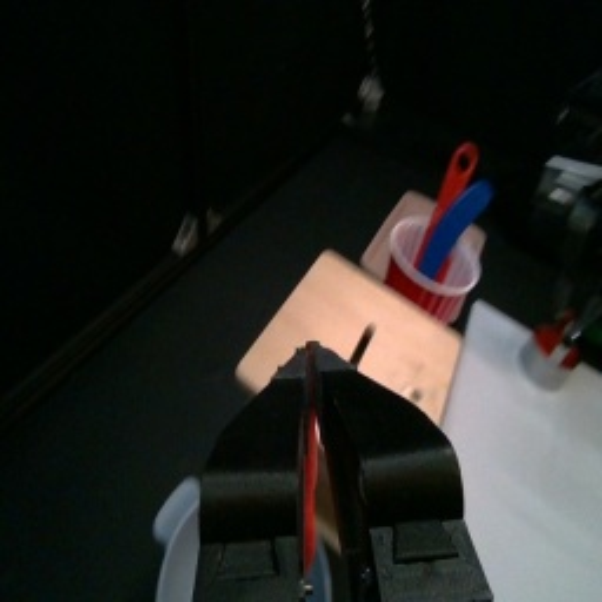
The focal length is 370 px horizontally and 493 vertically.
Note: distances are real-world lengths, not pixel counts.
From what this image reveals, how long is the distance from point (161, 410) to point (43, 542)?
0.391ft

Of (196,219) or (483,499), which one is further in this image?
(196,219)

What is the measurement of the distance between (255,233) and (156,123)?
188mm

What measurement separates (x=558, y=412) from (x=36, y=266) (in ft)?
1.773

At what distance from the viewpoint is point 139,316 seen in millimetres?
437

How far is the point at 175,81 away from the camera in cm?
40.0

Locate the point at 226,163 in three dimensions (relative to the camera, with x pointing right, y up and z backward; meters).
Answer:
(-0.103, 0.144, -0.510)

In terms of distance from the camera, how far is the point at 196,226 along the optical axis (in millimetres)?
492

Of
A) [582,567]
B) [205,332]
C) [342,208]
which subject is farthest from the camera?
[342,208]

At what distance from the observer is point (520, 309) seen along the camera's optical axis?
0.514m

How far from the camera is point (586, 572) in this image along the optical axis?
300 millimetres

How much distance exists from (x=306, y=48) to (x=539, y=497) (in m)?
0.543

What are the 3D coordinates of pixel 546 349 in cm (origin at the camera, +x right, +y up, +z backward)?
(26.2, -3.8, -38.8)

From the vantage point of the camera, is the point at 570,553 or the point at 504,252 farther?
the point at 504,252

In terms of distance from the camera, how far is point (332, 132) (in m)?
0.755

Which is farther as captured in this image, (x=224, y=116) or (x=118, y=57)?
(x=224, y=116)

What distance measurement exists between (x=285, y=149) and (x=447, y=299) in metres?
0.341

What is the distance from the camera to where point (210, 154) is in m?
0.478

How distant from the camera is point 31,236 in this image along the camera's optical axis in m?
0.328

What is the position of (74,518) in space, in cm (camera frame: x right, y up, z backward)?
(-18.9, -13.5, -30.3)

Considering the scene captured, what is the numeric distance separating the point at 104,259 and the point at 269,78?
0.967ft

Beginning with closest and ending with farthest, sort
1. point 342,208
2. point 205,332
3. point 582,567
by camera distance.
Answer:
1. point 582,567
2. point 205,332
3. point 342,208

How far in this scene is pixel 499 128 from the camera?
74.3 cm
